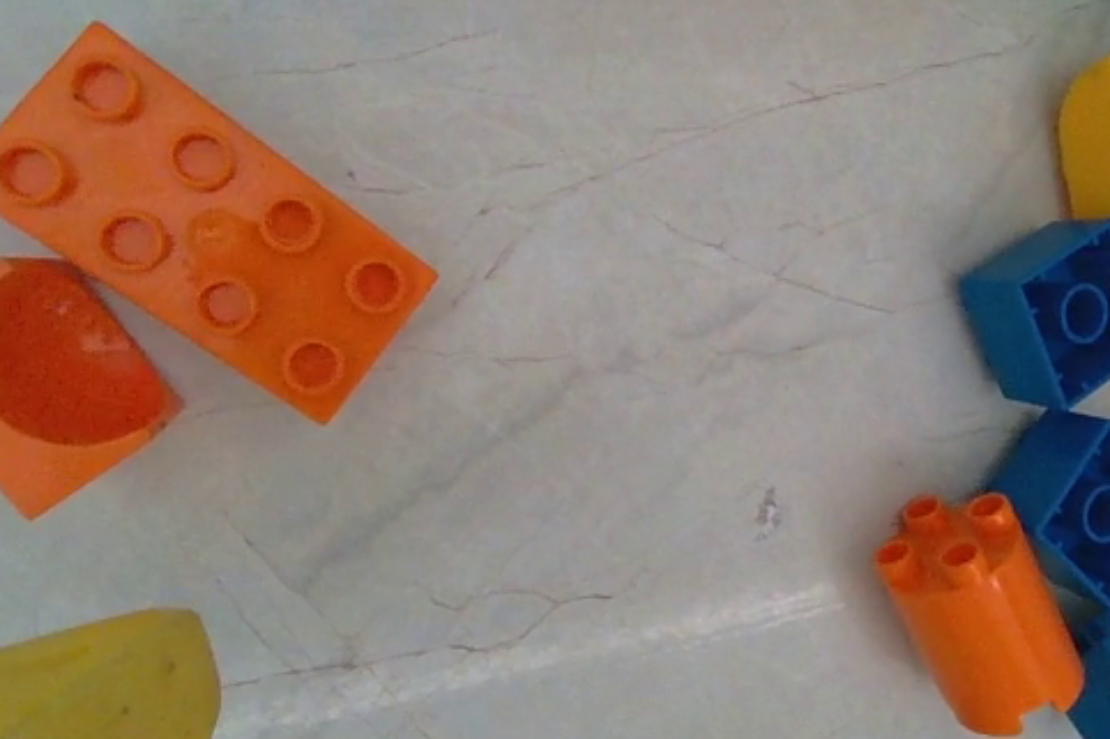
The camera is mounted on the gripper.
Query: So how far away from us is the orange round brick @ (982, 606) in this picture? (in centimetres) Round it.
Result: 18 centimetres
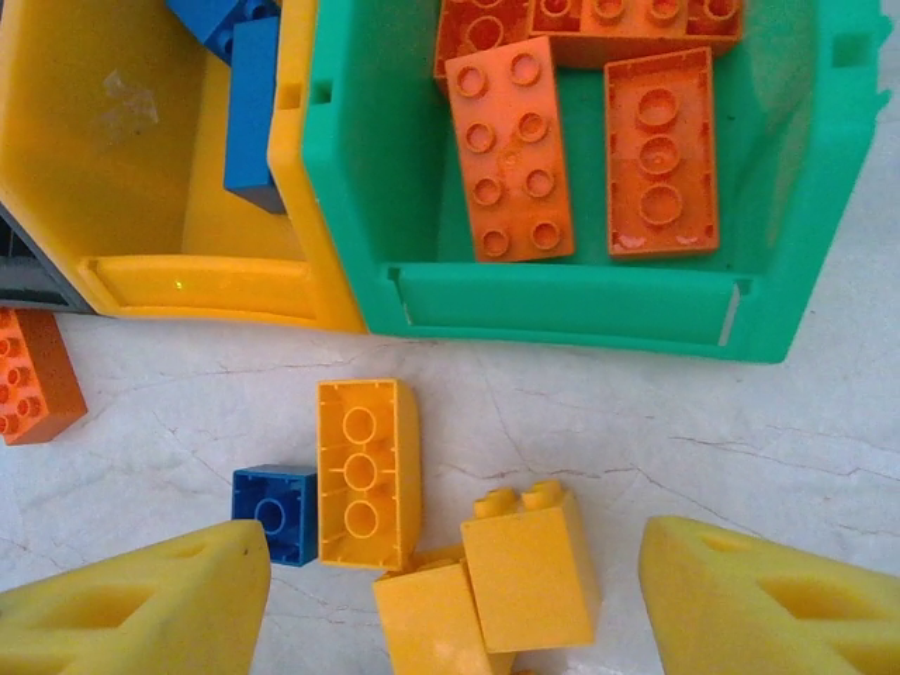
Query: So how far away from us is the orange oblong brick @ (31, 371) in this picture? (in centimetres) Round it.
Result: 25 centimetres
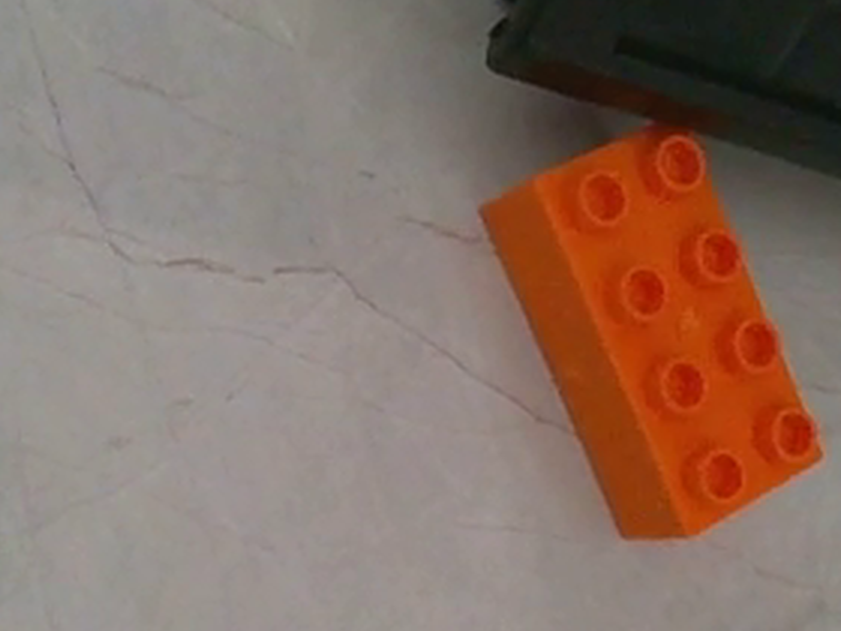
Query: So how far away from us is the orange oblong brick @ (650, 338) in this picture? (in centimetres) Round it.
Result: 19 centimetres
